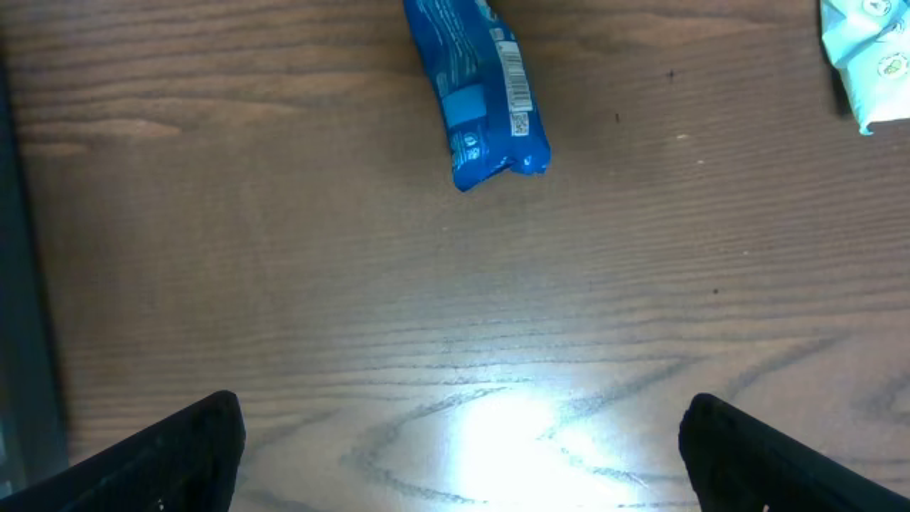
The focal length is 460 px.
- Need the vertical delta between the gripper's pointing axis and the blue packet located at (469, 50) in end-effector coordinates. Answer in a sentence.
- The gripper's vertical error to the blue packet located at (469, 50), expressed in its own frame, is 2.5 inches up.
- How far above or below the gripper's pointing line does the barcode located at (509, 56) sit in the in-hand camera? Answer in a sentence.
- In the gripper's own frame, the barcode located at (509, 56)'s up/down displacement from the approach line is 2.4 inches up.
- Relative to the gripper, how far over to the left or right is the barcode located at (509, 56)? Answer in a sentence.
- The lateral offset of the barcode located at (509, 56) from the gripper fingertips is 1.0 inches right.
- how far forward along the approach axis is the barcode located at (509, 56) relative to the finger tips
Answer in a sentence.
- Projected onto the approach axis, the distance from the fingertips to the barcode located at (509, 56) comes to 7.2 inches.
- How far does the camera sit from the blue packet located at (469, 50)? Answer in a sentence.
- In this image, the depth of the blue packet located at (469, 50) is roughly 9.1 inches.
